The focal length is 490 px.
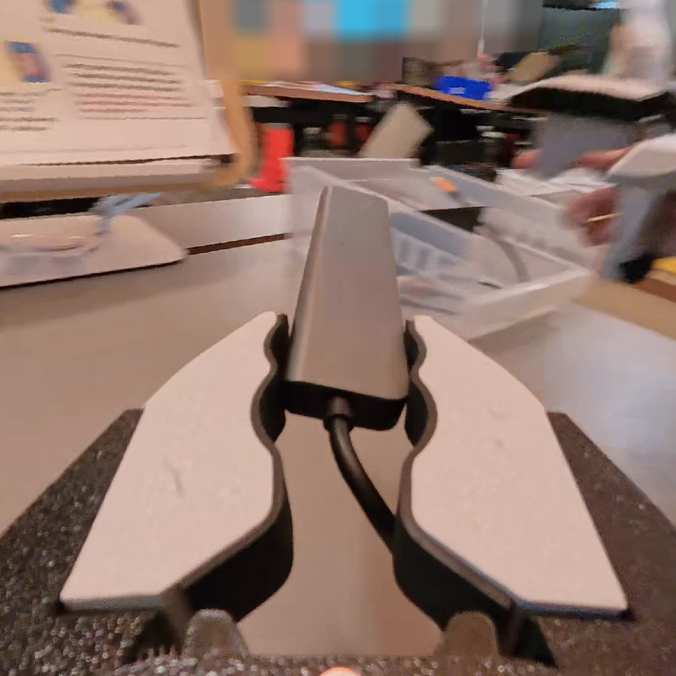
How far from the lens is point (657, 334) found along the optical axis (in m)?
0.530

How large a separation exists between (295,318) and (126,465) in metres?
0.056

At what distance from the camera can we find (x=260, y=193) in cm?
366.2

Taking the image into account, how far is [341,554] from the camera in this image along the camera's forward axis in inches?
9.37

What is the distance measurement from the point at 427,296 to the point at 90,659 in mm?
418

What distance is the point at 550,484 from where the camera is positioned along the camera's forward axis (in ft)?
0.250

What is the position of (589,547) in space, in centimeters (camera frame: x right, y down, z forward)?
(3.5, 2.9, 6.6)

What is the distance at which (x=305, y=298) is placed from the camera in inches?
5.16

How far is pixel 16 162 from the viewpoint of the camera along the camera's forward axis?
0.361 metres

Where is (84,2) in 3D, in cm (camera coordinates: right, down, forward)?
(-20.0, -26.5, 40.8)

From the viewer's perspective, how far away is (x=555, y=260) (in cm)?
54.7

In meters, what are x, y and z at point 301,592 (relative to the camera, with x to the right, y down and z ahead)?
(-0.016, 0.115, 0.218)

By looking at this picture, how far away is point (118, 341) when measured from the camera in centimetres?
37.9

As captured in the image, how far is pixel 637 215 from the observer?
0.302 metres
